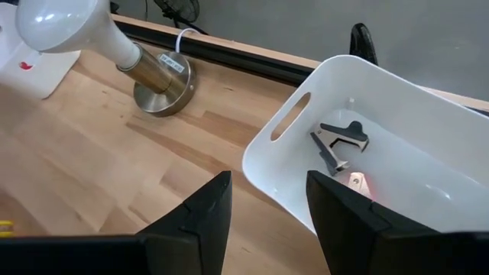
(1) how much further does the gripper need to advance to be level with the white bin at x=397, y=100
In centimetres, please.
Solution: Looks like 10.9 cm.
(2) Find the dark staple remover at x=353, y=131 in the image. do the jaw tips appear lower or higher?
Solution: The jaw tips are lower in the image.
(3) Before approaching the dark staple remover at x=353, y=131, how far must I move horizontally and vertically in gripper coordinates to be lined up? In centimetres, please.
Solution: The gripper should go 8.9 cm right and 2.2 cm down.
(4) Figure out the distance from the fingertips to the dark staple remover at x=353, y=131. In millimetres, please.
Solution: roughly 156 mm
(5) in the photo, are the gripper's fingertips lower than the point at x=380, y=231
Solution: No.
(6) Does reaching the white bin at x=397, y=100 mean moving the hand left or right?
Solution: Right, I think.
